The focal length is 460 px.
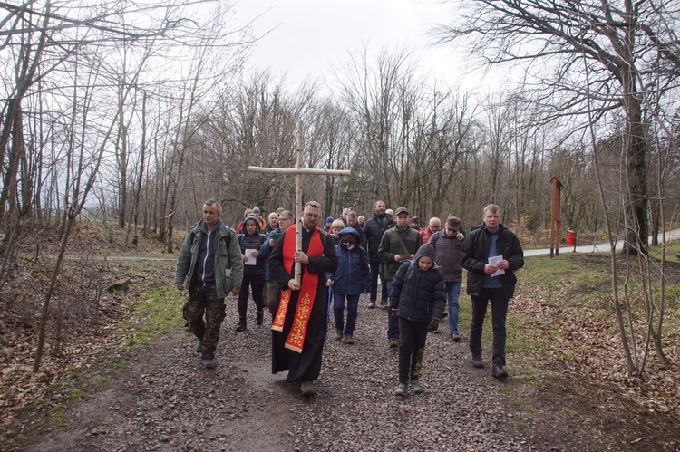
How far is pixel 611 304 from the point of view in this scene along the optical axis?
30.9ft

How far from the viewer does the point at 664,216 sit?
5.72 meters

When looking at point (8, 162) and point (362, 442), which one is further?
point (8, 162)

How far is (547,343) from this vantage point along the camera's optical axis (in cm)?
773

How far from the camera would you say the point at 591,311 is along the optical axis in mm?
9461

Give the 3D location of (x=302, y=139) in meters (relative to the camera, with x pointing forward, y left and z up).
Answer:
(5.63, 0.46, 1.06)

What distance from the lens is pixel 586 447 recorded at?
4.16 metres

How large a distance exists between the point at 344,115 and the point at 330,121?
3.74ft

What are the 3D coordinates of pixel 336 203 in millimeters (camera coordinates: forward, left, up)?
(39625, 273, 1950)

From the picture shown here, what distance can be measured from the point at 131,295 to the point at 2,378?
5022 mm

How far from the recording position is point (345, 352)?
266 inches

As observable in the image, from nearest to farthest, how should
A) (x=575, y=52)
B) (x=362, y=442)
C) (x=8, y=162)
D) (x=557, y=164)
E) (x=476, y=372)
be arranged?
(x=362, y=442)
(x=8, y=162)
(x=476, y=372)
(x=575, y=52)
(x=557, y=164)

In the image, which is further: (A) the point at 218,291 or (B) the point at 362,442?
(A) the point at 218,291

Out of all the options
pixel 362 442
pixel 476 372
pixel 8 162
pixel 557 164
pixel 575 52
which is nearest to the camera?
pixel 362 442

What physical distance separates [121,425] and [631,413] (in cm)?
512

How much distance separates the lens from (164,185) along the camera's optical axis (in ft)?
88.8

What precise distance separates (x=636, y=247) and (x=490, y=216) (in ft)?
6.56

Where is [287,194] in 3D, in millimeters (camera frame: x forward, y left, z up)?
(27625, 3127, 1903)

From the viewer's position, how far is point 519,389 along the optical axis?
5402mm

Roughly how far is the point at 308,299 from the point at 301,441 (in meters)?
1.54

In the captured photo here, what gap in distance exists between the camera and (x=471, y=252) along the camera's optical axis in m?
5.91

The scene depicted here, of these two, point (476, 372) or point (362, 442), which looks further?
point (476, 372)

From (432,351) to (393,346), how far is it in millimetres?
590
